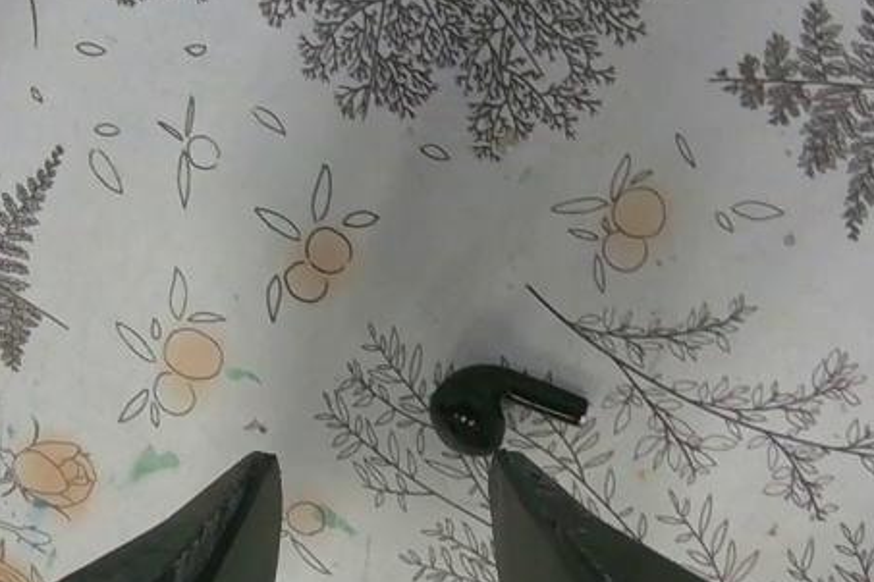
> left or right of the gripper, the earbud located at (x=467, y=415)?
right
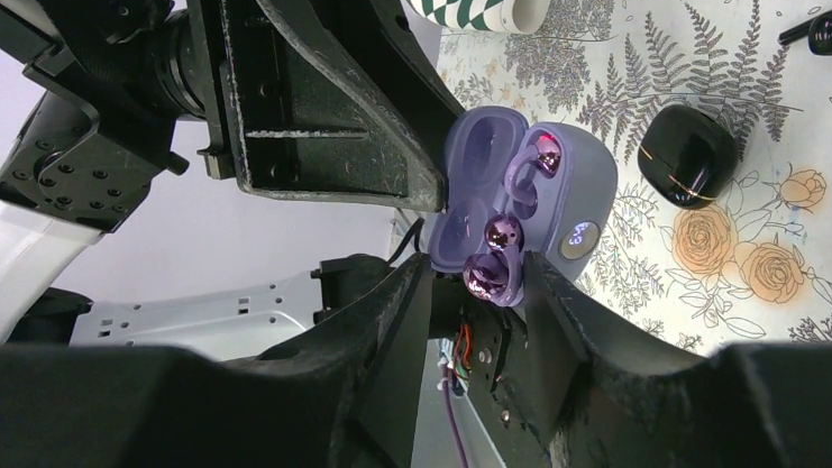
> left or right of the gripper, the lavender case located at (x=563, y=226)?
right
